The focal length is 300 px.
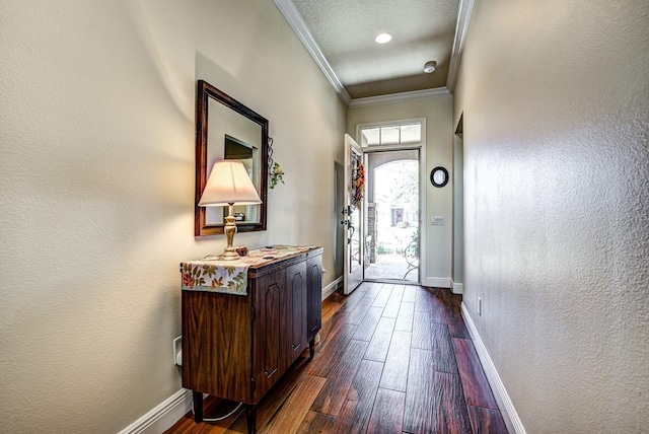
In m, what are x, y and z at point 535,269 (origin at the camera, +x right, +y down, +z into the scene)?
(0.84, 0.21, 1.21)

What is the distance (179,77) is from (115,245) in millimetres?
918

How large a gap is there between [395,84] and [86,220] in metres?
4.09

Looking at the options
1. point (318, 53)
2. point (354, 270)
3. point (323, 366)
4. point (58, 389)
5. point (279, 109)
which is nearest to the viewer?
point (58, 389)

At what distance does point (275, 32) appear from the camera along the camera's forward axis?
8.54 feet

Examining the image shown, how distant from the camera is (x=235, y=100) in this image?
2.04 metres

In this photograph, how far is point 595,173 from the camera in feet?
2.62

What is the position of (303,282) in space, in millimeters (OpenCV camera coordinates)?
(-140, 440, 2049)

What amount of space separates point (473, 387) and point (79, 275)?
2147mm

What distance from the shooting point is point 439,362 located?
220 centimetres

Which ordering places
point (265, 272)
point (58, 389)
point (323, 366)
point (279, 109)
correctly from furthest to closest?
point (279, 109) > point (323, 366) > point (265, 272) > point (58, 389)

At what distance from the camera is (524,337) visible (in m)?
1.32

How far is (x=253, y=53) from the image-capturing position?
2275mm

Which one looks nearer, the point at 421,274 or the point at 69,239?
the point at 69,239

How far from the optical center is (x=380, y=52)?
3.45 metres

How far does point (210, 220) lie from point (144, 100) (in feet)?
2.29

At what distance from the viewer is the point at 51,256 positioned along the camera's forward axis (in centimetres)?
107

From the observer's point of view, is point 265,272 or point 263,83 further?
point 263,83

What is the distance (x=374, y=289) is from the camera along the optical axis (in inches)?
172

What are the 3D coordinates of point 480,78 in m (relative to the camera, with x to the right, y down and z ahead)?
(1.16, -1.04, 2.28)

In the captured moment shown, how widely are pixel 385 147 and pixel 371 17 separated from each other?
2.10m

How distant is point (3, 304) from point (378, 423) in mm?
1617

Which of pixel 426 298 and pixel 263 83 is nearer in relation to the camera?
pixel 263 83
